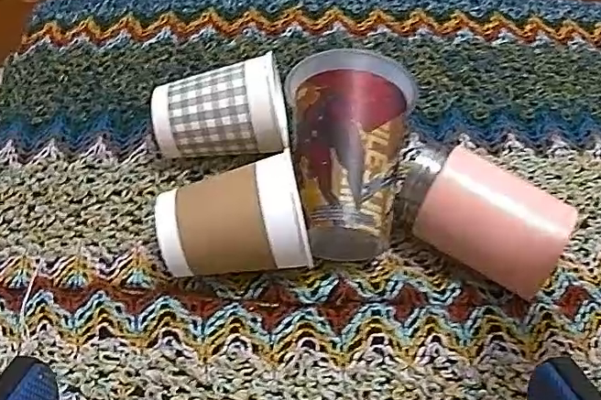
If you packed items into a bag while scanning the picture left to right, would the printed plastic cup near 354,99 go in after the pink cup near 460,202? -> no
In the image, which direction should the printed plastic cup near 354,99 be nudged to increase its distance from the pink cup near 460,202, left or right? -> left
